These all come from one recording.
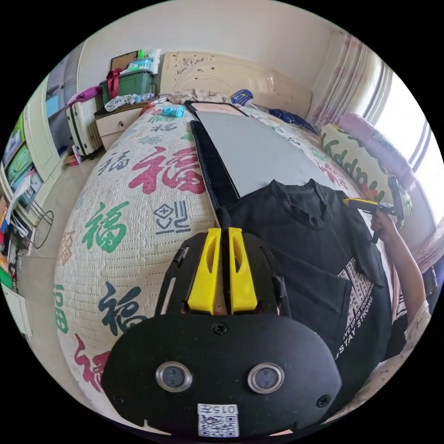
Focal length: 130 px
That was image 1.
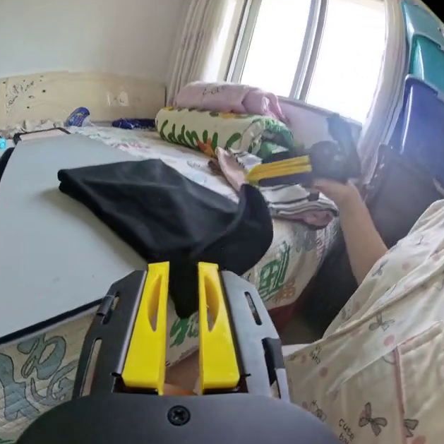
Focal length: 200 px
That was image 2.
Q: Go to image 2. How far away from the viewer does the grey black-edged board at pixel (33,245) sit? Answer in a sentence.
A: The distance between the lens and the grey black-edged board at pixel (33,245) is 23.1 cm.
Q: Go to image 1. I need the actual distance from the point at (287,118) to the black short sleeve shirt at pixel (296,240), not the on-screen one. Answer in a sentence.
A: The real-world distance between the point at (287,118) and the black short sleeve shirt at pixel (296,240) is approximately 214.8 cm.
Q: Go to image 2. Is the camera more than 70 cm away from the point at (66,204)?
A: No.
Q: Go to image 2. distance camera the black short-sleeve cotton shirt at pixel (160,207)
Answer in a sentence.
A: The camera sees the black short-sleeve cotton shirt at pixel (160,207) at a depth of 39.6 cm.
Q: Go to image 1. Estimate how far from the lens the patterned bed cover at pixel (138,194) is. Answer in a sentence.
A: The estimated depth of the patterned bed cover at pixel (138,194) from the camera is 27.2 cm.
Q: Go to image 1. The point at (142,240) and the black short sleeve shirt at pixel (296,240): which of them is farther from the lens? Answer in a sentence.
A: For the point at (142,240) versus the black short sleeve shirt at pixel (296,240), the deeper object is the black short sleeve shirt at pixel (296,240).
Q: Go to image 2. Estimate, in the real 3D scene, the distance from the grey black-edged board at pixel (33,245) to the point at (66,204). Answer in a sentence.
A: In the real scene, the grey black-edged board at pixel (33,245) and the point at (66,204) are separated by 16.6 cm, point to point.
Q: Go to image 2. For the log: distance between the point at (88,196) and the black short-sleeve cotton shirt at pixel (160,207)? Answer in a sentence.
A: The real-world distance between the point at (88,196) and the black short-sleeve cotton shirt at pixel (160,207) is approximately 16.7 cm.
